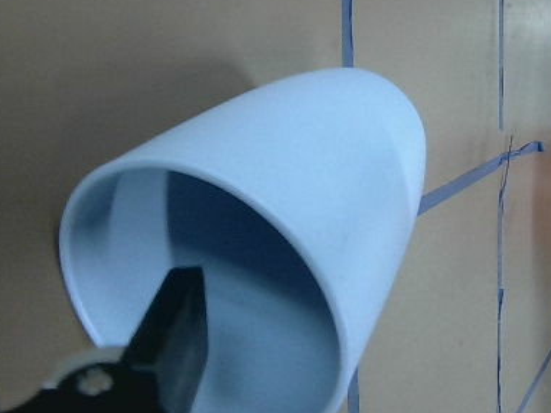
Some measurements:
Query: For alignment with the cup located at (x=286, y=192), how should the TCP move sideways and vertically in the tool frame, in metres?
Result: 0.025 m to the left; 0.024 m up
